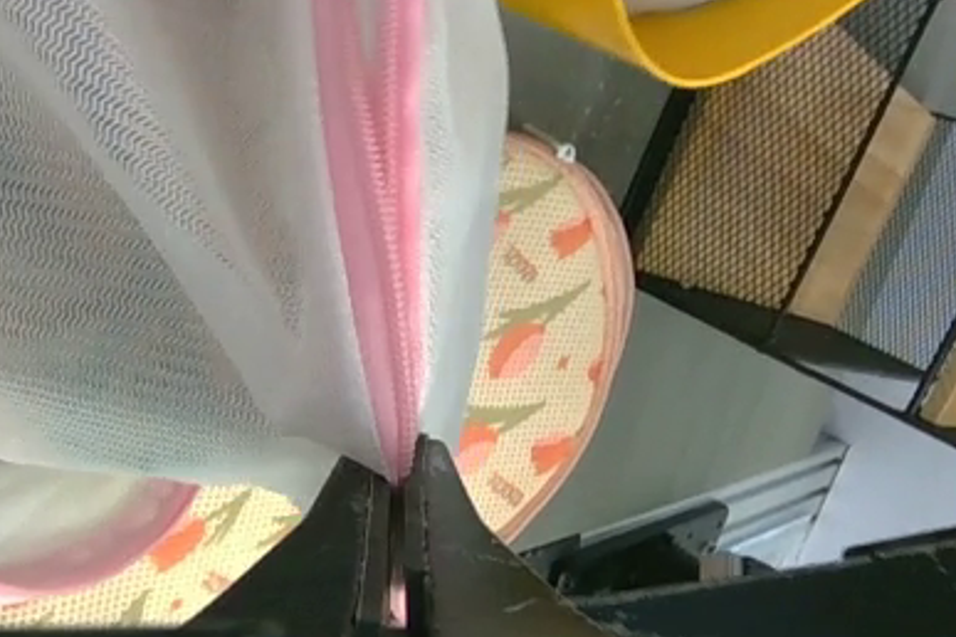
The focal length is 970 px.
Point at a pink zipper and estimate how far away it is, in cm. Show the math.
Location: (366, 104)
Endpoints: (321, 116), (419, 111)
Span in the image = sqrt((419 - 321)^2 + (116 - 111)^2) = 98 px
True span: about 1.4 cm
Distance = focal length * true span / span in the image = 970 * 1.4 / 98 = 13.9 cm
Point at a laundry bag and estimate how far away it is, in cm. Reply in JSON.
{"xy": [3, 213], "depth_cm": 16.0}
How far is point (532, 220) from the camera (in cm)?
37.0
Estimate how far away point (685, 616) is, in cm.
17.6
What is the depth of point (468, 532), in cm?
10.3
